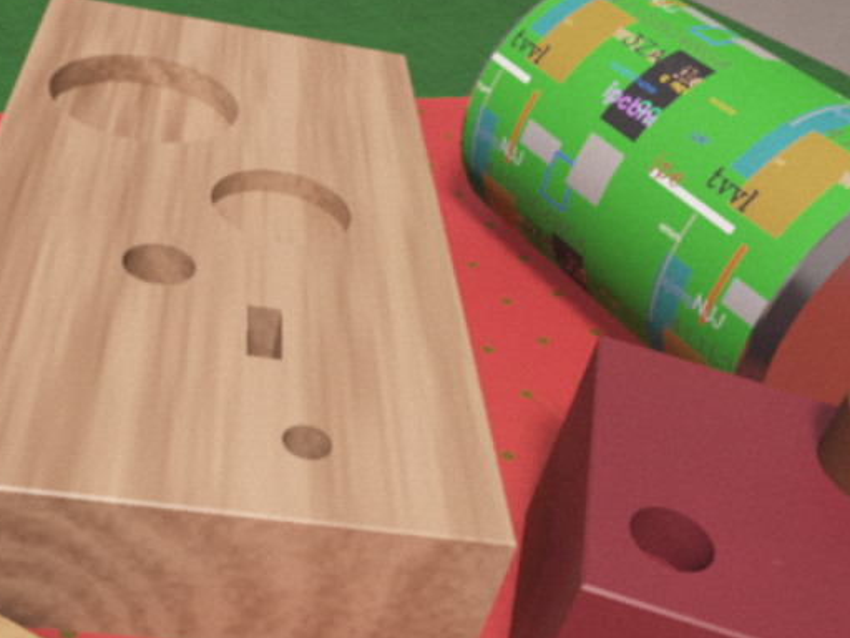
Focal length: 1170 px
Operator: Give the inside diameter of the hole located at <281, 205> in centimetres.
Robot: ~3.1 cm
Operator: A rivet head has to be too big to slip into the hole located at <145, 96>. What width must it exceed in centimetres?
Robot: ~4.6 cm
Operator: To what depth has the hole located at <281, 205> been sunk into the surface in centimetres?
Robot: ~0.6 cm
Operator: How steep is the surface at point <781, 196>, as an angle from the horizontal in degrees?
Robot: ~49°
